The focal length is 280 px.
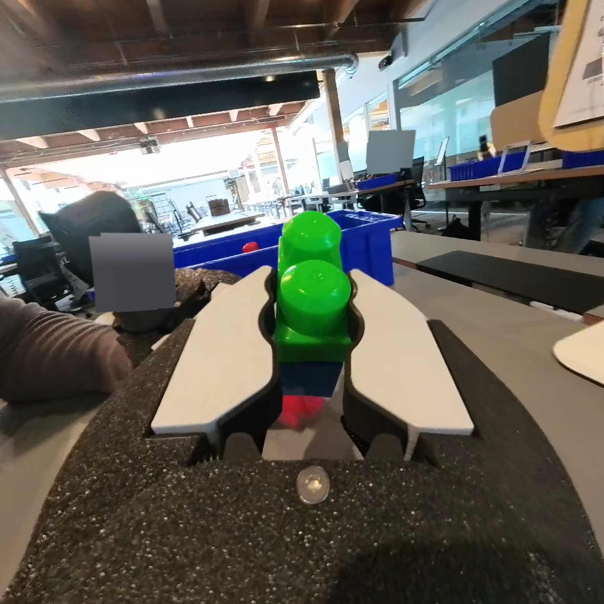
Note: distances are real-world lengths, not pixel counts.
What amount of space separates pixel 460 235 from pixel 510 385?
2.416 meters

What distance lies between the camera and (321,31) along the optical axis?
4267 mm

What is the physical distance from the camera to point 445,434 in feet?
0.197

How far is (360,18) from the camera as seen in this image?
4347 mm

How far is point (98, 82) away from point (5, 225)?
2.272m

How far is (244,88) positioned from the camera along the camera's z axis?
14.916 feet

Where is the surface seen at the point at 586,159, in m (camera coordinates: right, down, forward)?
(1.299, -0.654, 1.193)

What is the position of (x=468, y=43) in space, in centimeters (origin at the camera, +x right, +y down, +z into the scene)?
(228.7, -356.3, 360.9)

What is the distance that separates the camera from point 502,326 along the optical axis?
27.0 centimetres

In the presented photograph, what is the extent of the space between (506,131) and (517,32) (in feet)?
9.915

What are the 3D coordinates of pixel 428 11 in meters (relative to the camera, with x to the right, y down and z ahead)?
(1.873, -4.293, 3.874)

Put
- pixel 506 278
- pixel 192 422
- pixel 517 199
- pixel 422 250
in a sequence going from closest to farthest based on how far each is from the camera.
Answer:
pixel 192 422
pixel 506 278
pixel 422 250
pixel 517 199

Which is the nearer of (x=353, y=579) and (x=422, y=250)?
(x=353, y=579)

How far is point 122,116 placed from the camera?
4274 millimetres

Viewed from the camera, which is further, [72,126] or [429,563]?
[72,126]

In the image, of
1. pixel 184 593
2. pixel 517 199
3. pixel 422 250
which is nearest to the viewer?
pixel 184 593

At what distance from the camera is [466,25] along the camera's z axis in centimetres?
344.4

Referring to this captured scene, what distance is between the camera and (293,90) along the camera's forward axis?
4.742 meters

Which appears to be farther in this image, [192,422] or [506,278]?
[506,278]

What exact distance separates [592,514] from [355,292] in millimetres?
155

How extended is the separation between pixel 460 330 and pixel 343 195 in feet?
11.756

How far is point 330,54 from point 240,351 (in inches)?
225.51

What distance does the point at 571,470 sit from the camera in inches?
5.74
